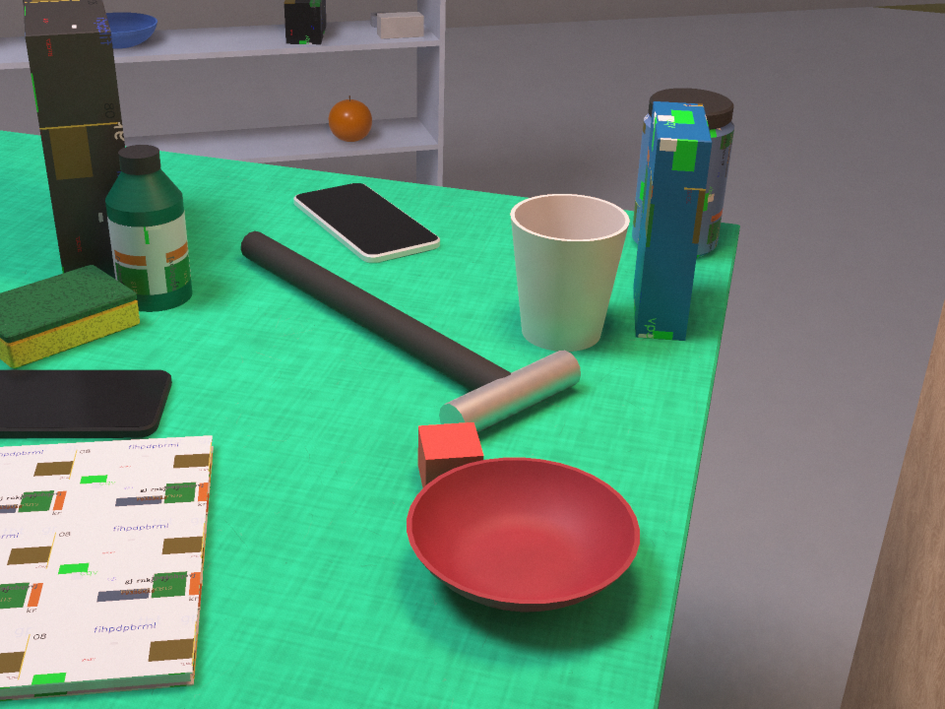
### Say the depth of the sponge near (63, 314). A rough figure will do.
around 0.86 metres

### Say the depth of pixel (546, 209). A rough figure will do.
around 0.91 metres

### Say the depth of the bowl near (523, 533). A rough figure will do.
around 0.70 metres

